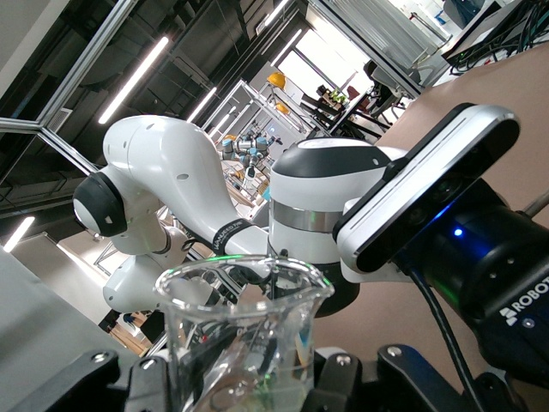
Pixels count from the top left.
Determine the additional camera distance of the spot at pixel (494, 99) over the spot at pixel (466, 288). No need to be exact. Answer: 54 cm.
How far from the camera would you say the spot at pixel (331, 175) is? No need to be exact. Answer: 28 cm.
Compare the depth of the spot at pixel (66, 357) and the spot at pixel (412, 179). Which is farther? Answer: The spot at pixel (66, 357).
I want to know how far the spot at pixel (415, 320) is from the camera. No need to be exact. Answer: 45 cm.
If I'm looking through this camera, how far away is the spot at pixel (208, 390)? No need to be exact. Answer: 9 cm.
